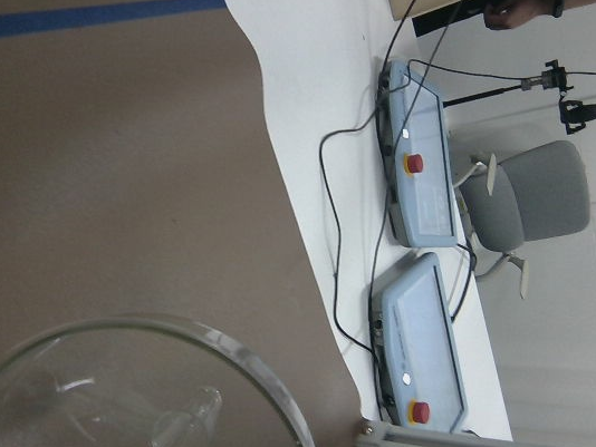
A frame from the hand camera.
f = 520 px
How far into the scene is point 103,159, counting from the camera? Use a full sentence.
Point 103,159 has a depth from the camera of 269 millimetres.
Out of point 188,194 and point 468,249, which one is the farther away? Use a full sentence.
Comparing point 468,249 and point 188,194, the more distant object is point 468,249.
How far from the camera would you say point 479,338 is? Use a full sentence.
In camera coordinates, point 479,338 has a depth of 1063 millimetres.
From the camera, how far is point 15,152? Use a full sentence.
Point 15,152 has a depth from the camera of 231 millimetres.
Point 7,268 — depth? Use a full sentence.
The distance from the camera to point 7,268 is 222 millimetres.
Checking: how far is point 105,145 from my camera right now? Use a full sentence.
The z-distance from the camera to point 105,145 is 271 millimetres.
